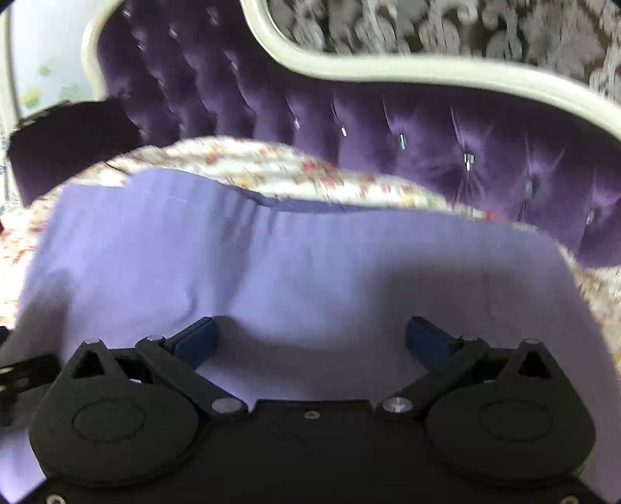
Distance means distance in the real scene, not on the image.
measured distance pixel (360,109) to pixel (172,377) - 15.9 inches
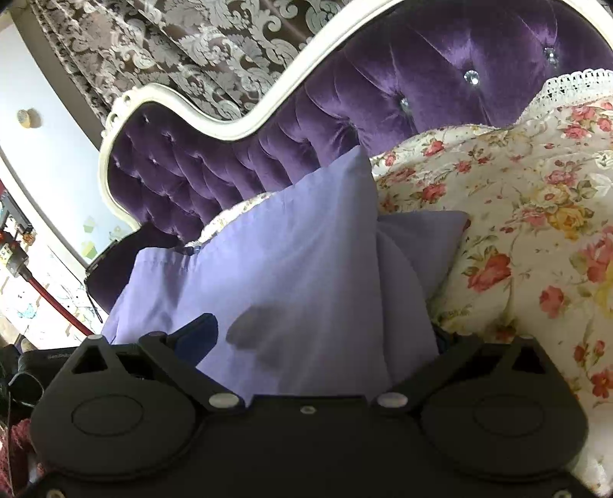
measured distance pixel (502,232) to pixel (463,96) - 7.9 inches
